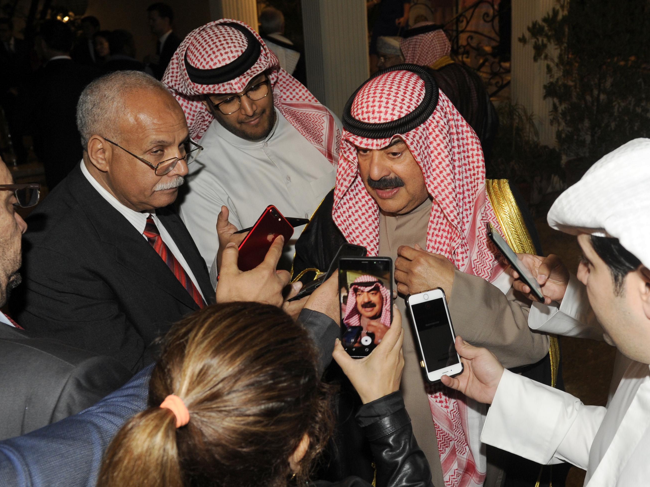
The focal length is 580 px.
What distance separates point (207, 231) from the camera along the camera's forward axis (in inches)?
122

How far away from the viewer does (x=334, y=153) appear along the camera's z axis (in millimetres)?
3551

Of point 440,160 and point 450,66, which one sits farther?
point 450,66

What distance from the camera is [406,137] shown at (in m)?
2.27

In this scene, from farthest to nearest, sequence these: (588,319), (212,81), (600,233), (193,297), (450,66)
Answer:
1. (450,66)
2. (212,81)
3. (193,297)
4. (588,319)
5. (600,233)

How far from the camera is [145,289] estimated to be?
7.49 feet

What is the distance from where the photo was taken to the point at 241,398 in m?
1.09

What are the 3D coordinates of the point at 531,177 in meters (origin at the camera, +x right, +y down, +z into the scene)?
(2.41, -0.77, 6.89)

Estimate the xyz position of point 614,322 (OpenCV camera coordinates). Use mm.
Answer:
(669, 184, 1369)

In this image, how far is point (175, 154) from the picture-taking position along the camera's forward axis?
2.39 m

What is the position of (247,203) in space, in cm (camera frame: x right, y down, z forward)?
(-44, -23, 328)

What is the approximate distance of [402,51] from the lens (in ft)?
21.1

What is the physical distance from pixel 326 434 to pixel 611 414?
2.82 ft

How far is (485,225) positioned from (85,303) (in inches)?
61.5

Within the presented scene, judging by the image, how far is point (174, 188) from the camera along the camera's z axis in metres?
2.43

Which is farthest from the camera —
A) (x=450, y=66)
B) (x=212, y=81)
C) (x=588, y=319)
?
(x=450, y=66)

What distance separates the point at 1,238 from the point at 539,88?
692cm

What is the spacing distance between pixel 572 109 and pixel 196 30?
4.82m

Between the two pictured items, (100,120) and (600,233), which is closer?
(600,233)

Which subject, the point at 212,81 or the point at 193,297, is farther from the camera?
the point at 212,81

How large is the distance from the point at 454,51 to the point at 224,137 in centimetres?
759

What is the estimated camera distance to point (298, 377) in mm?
1201

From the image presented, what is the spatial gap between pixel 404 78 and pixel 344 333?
1091 mm
